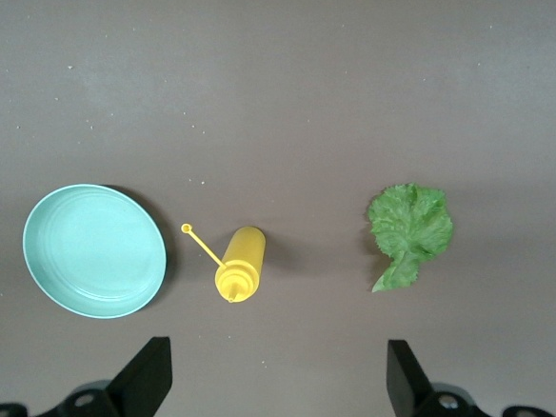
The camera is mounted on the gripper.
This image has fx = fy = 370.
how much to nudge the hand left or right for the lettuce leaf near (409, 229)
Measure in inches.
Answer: 6.2 inches right
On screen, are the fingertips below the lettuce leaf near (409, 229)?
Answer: yes
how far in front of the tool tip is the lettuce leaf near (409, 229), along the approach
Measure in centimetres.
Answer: 35.1 centimetres
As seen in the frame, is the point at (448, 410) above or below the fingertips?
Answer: below
